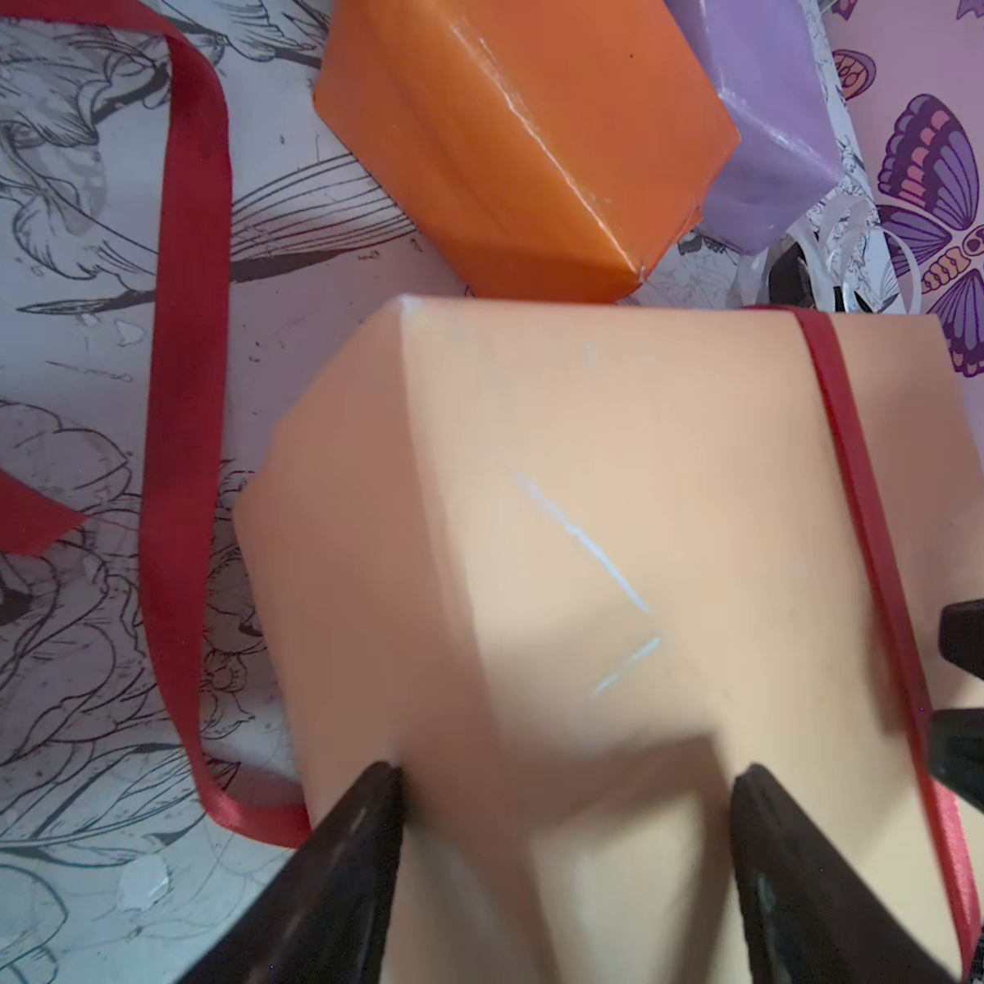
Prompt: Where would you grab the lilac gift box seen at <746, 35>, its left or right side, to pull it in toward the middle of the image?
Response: left

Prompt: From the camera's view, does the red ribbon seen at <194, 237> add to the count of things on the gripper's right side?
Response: no

